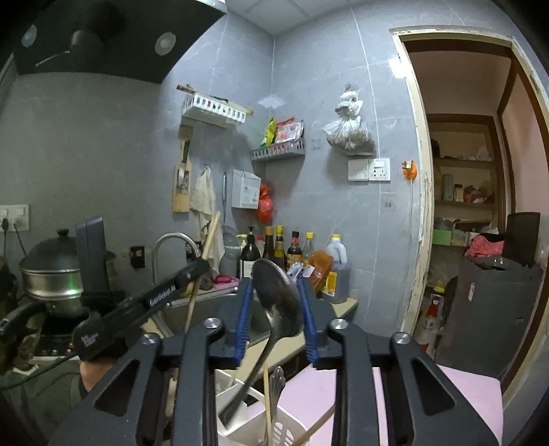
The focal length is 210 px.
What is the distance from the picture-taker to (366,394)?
4.4cm

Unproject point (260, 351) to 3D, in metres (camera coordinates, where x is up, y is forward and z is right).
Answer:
(-0.289, 0.441, -0.027)

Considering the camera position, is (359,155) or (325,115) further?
(325,115)

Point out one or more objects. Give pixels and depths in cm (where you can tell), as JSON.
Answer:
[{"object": "spoon", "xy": [278, 302]}, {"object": "fork handle", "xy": [276, 381], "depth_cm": 17.9}, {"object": "chopstick", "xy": [266, 395], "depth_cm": 17.5}, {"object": "tap", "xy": [176, 235], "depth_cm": 57.0}, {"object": "white holder", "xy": [252, 422]}]

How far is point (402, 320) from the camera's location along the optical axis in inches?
24.99

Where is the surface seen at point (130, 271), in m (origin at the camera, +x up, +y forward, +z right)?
(-0.150, 0.619, -0.507)

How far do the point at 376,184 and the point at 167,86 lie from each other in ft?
2.987

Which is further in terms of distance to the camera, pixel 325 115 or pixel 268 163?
pixel 268 163

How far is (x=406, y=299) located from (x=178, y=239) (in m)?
0.897

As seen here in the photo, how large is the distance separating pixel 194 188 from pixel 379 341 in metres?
0.825

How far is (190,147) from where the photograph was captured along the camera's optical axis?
2.482ft

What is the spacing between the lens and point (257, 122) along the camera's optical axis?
100.2cm

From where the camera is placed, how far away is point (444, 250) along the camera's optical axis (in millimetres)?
1417

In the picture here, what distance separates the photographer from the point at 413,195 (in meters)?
0.616

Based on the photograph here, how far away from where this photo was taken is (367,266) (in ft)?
2.416

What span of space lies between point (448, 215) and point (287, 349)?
1846 mm

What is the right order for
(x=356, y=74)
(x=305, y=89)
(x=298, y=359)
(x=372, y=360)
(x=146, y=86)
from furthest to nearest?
1. (x=305, y=89)
2. (x=356, y=74)
3. (x=146, y=86)
4. (x=298, y=359)
5. (x=372, y=360)

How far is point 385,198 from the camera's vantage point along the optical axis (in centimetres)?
68.5
